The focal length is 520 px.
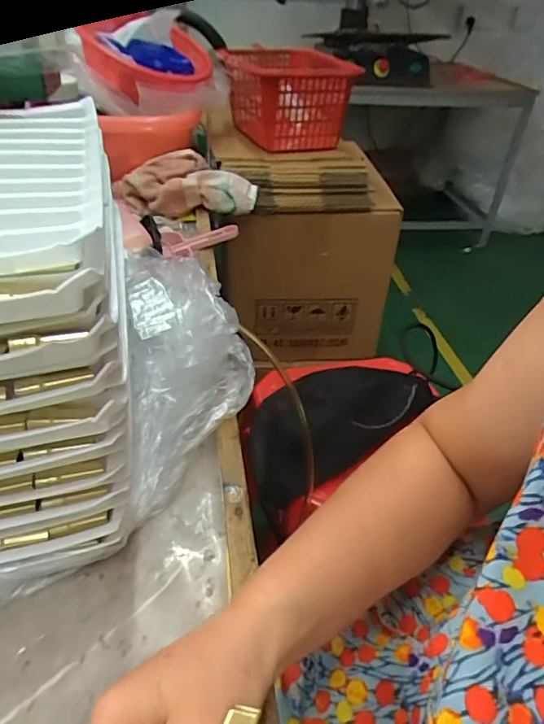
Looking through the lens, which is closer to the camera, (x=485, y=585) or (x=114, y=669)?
(x=485, y=585)

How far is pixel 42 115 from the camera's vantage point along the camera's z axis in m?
0.443

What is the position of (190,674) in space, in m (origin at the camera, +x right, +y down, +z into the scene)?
(-0.035, 0.137, 0.226)

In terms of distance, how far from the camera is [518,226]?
2223mm

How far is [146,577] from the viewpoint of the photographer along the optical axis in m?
0.360

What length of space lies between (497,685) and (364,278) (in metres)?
0.811

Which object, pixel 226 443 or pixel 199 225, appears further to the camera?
pixel 199 225

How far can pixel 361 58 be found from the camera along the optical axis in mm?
1701

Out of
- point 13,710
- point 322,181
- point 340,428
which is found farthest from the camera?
point 322,181

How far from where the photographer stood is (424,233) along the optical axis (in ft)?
6.876

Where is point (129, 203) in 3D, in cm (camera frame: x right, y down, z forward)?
(-22.7, -25.3, 82.3)

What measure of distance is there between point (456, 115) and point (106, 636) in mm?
2587

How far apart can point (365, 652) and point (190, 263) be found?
0.345 m

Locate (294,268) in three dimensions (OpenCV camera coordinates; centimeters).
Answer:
(4.0, -16.8, 92.8)

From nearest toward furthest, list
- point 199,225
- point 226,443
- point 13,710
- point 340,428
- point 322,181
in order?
point 13,710, point 226,443, point 340,428, point 199,225, point 322,181

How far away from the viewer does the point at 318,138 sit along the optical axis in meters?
0.888

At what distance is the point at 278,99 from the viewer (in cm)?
85.3

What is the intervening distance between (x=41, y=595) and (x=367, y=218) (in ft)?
2.448

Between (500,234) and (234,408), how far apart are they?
6.788 feet

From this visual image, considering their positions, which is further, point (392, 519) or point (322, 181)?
point (322, 181)

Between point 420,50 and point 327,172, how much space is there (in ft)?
4.512

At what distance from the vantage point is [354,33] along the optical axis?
5.652 ft

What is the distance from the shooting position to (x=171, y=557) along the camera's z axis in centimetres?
37.3
